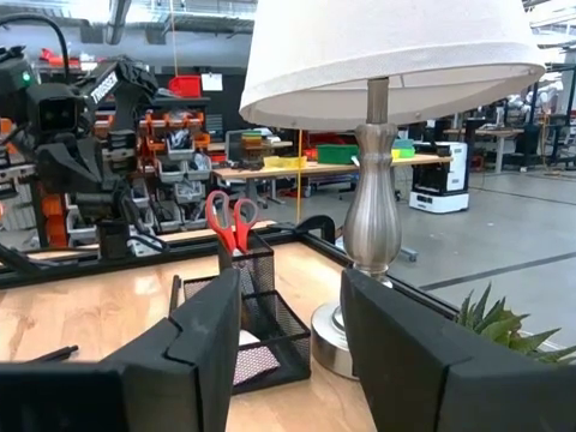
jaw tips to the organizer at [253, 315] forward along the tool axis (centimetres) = 30.5
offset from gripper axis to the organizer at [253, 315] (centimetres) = 1.0 left; 22.2 down
